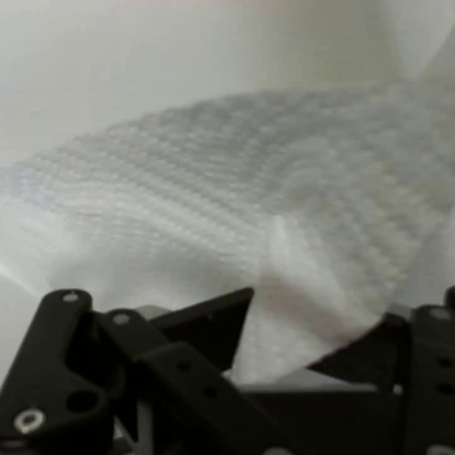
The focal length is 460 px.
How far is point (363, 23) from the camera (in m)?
0.17
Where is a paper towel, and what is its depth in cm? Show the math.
Position in the image: (275, 170)
Endpoints: (261, 92), (346, 342)
Size in the image = sqrt((346 - 261)^2 + (342 - 92)^2) = 264 px
Real size: about 9.2 cm
Distance from the camera = focal length * real size / size in the image = 460 * 9.2 / 264 = 16.0 cm
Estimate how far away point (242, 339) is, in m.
0.14
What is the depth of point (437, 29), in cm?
16.4
